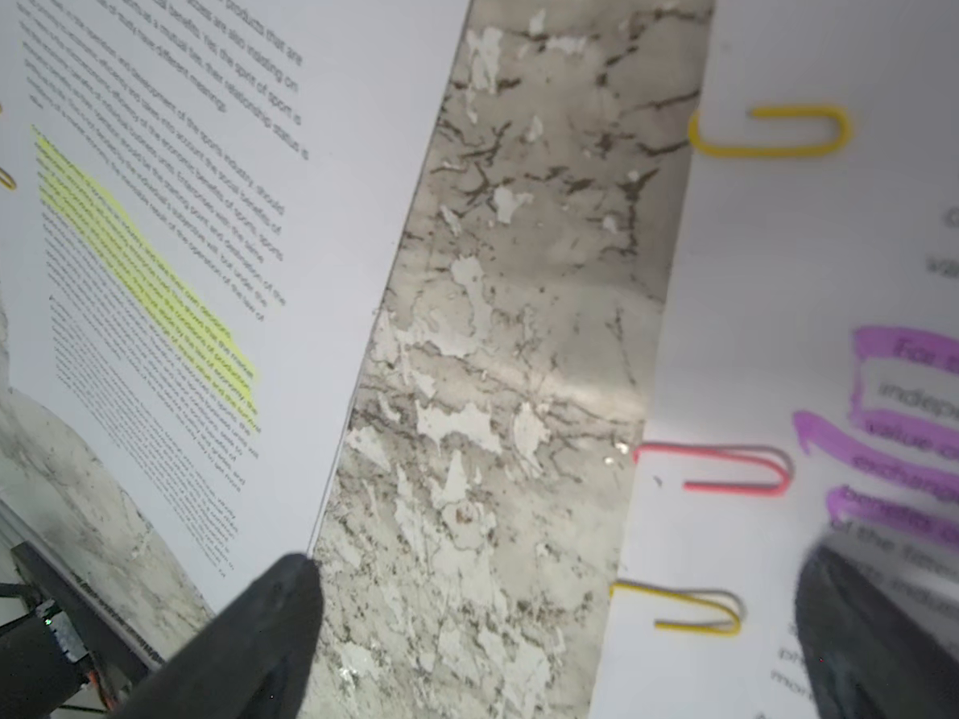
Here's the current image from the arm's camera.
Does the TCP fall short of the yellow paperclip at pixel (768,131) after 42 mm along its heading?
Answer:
no
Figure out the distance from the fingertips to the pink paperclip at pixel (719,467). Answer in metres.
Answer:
0.037 m
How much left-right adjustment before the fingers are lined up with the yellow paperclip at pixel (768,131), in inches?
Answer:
right by 1.3 in
